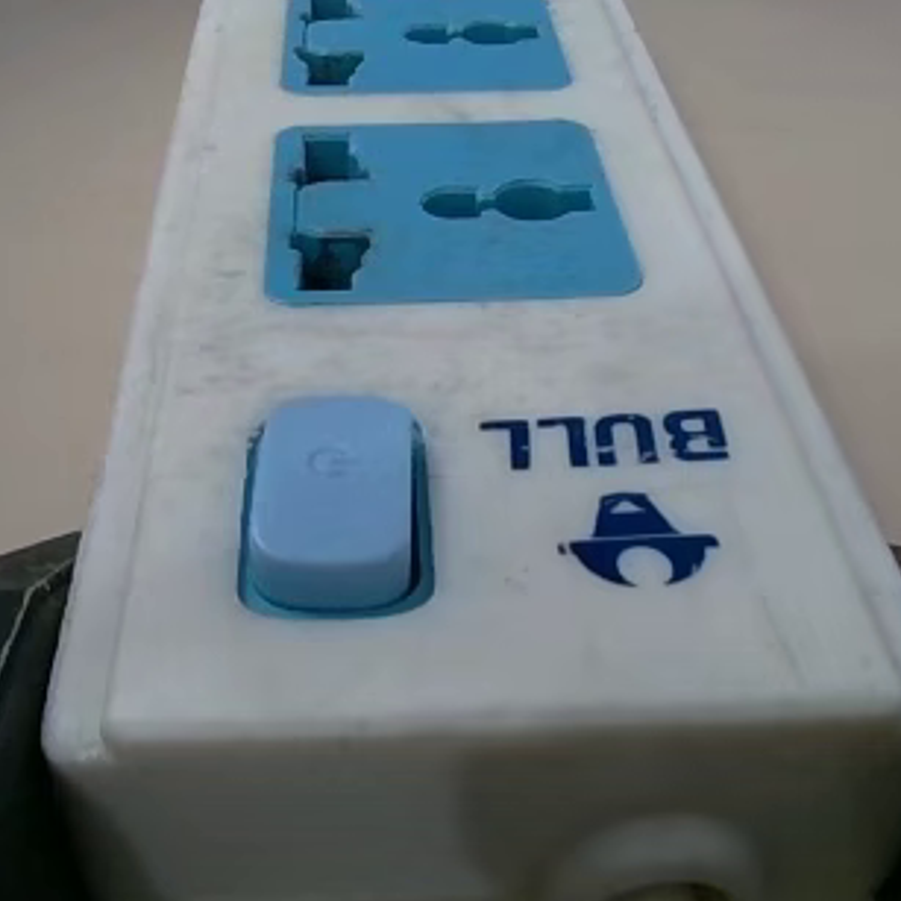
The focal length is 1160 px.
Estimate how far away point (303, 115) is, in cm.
12.3
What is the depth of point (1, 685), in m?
0.068
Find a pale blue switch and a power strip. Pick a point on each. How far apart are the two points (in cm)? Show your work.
Pale blue switch: at (333, 541), depth ≈ 7.2 cm
Power strip: at (494, 614), depth ≈ 7.2 cm
Offset across the image ≈ 1.1 cm
Depth offset = 7.2 - 7.2 = 0.0 cm
Distance = sqrt(offset across the image^2 + depth offset^2) = sqrt(1.1^2 + 0.0^2) = 1.1 cm
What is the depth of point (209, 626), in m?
0.071
